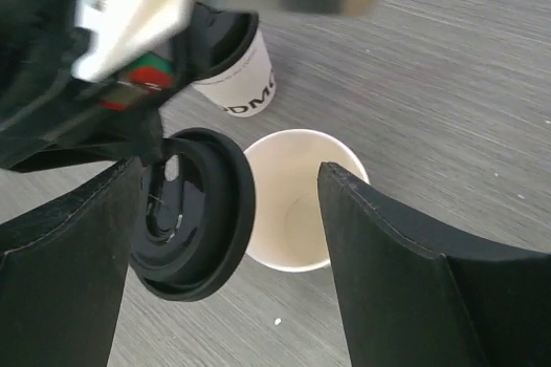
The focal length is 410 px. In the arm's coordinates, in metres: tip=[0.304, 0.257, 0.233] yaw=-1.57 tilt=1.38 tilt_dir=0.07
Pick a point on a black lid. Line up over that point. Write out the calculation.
Black lid: pixel (195, 223)
Going straight down, the gripper lands at: (227, 173)
Error right in the picture ≈ -0.032 m
Error up in the picture ≈ -0.005 m
Picture right, in the arm's axes = (cos(yaw), sin(yaw)) = (cos(-1.57), sin(-1.57)) = (0.001, -1.000)
Picture up, in the arm's axes = (-sin(yaw), cos(yaw)) = (1.000, 0.001)
Move = error right * picture right + error up * picture up = -0.032 * (0.001, -1.000) + (-0.005) * (1.000, 0.001) = (-0.005, 0.032) m
Goal = tip + move = (0.304, 0.257) + (-0.005, 0.032) = (0.299, 0.289) m
Length of the move = sqrt((-0.005)^2 + 0.032^2) = 0.032 m
Already lined up (within 0.02 m)? 0.032 >= 0.02, so no
